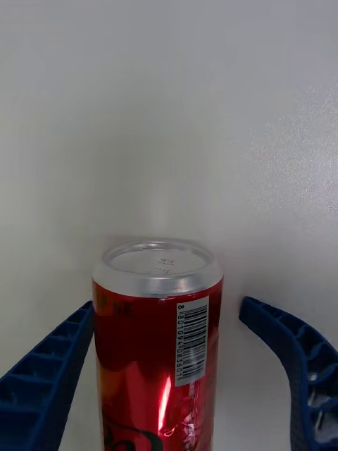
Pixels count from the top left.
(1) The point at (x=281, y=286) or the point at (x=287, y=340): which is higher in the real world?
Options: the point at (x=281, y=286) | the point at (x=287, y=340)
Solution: the point at (x=287, y=340)
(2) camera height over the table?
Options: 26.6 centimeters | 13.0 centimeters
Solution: 13.0 centimeters
